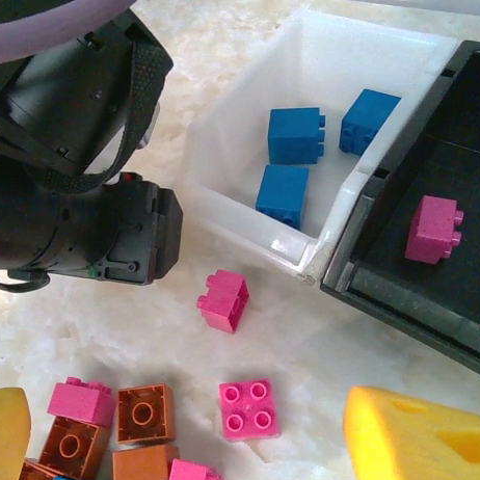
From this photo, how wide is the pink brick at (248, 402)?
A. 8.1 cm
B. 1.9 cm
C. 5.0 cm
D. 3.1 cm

D. 3.1 cm

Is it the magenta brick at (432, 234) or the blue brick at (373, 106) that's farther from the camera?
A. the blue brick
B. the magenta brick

A. the blue brick

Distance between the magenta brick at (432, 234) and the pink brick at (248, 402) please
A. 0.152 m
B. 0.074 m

A. 0.152 m

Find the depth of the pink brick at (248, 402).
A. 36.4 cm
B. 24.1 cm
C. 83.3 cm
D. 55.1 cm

B. 24.1 cm

